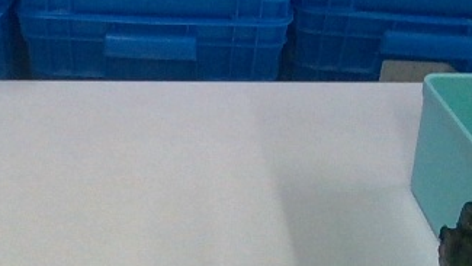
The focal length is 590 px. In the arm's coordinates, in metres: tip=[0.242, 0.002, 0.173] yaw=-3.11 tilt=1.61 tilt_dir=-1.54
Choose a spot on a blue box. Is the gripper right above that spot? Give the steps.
Blue box: at (468, 144)
Spot straight below the gripper: below the picture
Gap right in the picture ≈ 0.188 m
Gap up in the picture ≈ 0.231 m
Picture right, in the arm's axes = (cos(yaw), sin(yaw)) = (cos(-3.11), sin(-3.11)) = (-1.000, -0.032)
Picture up, in the arm's axes = (-sin(yaw), cos(yaw)) = (0.032, -1.000)
Move = gap right · picture right + gap up · picture up = 0.188 · (-1.000, -0.032) + 0.231 · (0.032, -1.000) = (-0.181, -0.237) m
Target = tip + move = (0.242, 0.002) + (-0.181, -0.237) = (0.061, -0.235) m
Length of the move = √((-0.181)² + (-0.237)²) = 0.298 m
Lined up (within 0.02 m)? 0.298 ≥ 0.02, so no
